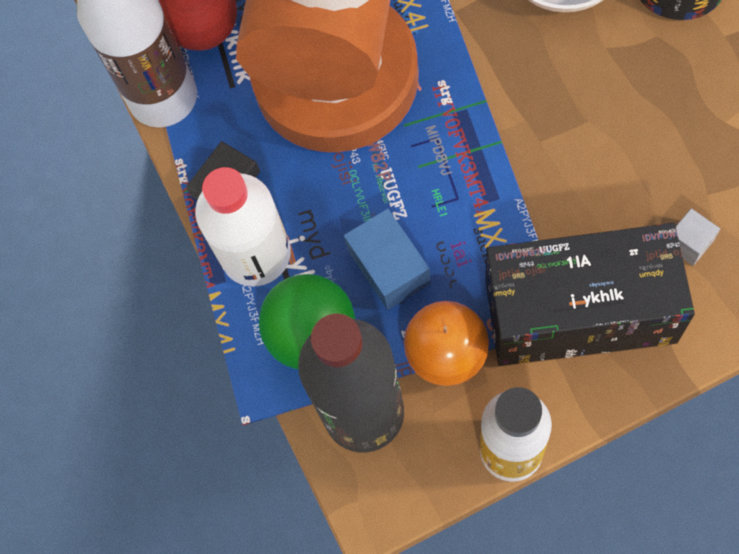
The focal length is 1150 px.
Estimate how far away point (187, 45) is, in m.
0.965
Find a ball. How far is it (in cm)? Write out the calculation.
Pixel: (298, 314)
Edge pixels: (265, 346), (335, 284)
Apparent size = √((335 - 265)² + (346 - 284)²) = 94 px
Real size ≈ 6.8 cm
Distance = focal length × real size / apparent size = 1150 × 6.8 / 94 = 83.2 cm
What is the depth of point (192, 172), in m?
0.956
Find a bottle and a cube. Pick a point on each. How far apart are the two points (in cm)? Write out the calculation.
Bottle: pixel (352, 382), depth ≈ 71.8 cm
Cube: pixel (695, 236), depth ≈ 87.6 cm
Difference across the image ≈ 27.6 cm
Depth difference = 87.6 - 71.8 = 15.8 cm
Total distance = √(difference across the image² + depth difference²) = √(27.6² + 15.8²) = 31.8 cm
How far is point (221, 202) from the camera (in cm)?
80.3
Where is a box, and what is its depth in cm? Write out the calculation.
Pixel: (587, 294)
Edge pixels: (489, 307), (687, 281)
Apparent size = √((687 - 489)² + (307 - 281)²) = 200 px
Real size ≈ 14.1 cm
Distance = focal length × real size / apparent size = 1150 × 14.1 / 200 = 81.1 cm
